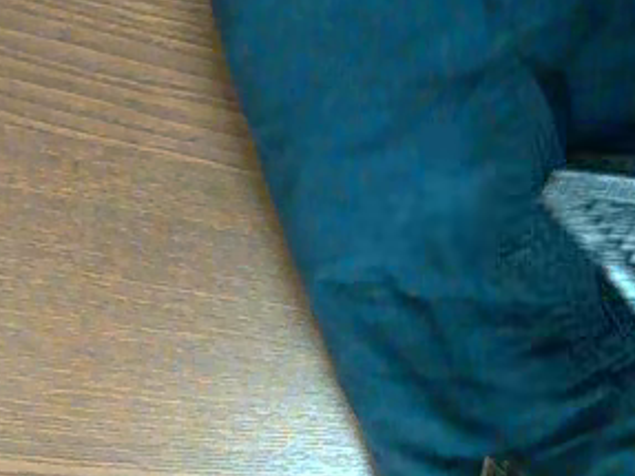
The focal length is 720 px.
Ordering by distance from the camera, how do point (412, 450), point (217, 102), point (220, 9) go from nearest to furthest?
point (220, 9) → point (217, 102) → point (412, 450)

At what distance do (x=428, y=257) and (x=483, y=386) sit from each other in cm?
6.5

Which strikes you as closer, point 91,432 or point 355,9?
point 355,9

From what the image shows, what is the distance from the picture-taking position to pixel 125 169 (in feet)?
0.92

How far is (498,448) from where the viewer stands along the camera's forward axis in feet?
1.07

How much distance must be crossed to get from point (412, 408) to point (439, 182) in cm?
9.7

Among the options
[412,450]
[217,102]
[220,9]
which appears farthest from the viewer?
[412,450]

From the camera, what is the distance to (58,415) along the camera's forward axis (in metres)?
0.29

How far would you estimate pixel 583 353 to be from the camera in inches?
12.90

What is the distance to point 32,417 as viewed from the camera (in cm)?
29.0

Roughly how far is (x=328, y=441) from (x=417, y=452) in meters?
0.04

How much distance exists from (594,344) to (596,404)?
0.087ft

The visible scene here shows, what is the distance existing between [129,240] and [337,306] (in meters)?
0.09

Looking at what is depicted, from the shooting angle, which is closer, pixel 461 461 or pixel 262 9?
pixel 262 9

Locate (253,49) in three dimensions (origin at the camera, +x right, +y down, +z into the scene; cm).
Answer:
(-2.5, -7.0, 26.7)

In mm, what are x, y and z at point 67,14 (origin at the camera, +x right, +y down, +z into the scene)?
(-95, -85, 263)

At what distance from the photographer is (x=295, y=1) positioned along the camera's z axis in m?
0.27

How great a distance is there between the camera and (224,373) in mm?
308

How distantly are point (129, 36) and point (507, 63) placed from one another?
0.481ft

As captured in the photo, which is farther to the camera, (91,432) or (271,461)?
(271,461)

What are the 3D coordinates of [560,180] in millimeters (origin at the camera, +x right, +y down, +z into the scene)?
(87, -21, 275)

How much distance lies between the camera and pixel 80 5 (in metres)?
0.26

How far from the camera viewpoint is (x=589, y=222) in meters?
0.27
